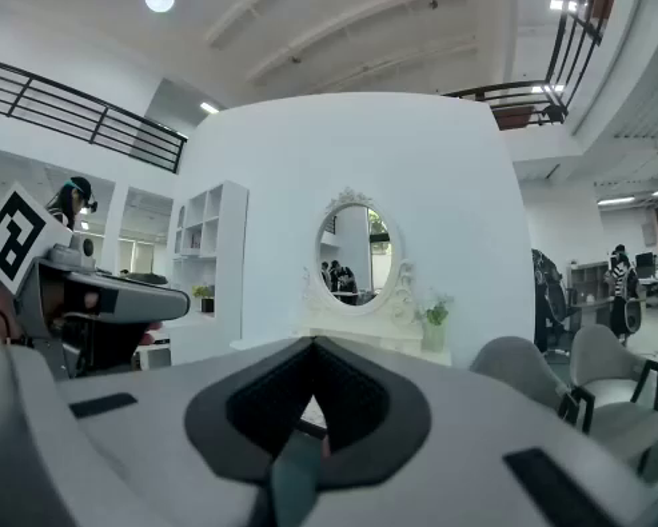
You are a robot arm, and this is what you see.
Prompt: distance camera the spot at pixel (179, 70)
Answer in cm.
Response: 247.3 centimeters from the camera.

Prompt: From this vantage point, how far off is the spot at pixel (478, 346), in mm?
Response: Looks like 827 millimeters.

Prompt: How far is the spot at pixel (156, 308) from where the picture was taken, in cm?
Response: It's about 13.5 centimeters away.

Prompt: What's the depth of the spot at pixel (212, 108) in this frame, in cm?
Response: Approximately 353.6 centimeters.

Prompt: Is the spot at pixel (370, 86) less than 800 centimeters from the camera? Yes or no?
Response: Yes.

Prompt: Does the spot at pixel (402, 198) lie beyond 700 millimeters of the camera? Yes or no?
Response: Yes.

